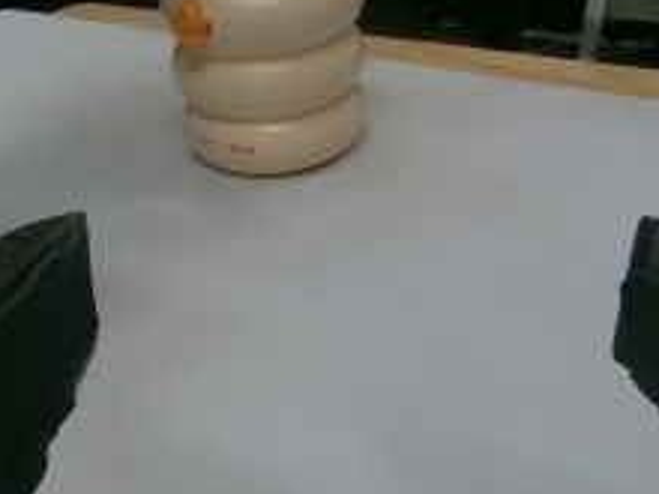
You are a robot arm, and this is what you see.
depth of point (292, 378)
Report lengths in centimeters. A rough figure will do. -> 23
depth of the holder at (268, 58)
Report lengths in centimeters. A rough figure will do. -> 30
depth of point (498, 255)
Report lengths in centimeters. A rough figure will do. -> 28
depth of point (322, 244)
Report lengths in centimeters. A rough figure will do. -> 29
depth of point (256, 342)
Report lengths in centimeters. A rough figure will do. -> 25
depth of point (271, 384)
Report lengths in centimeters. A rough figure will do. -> 23
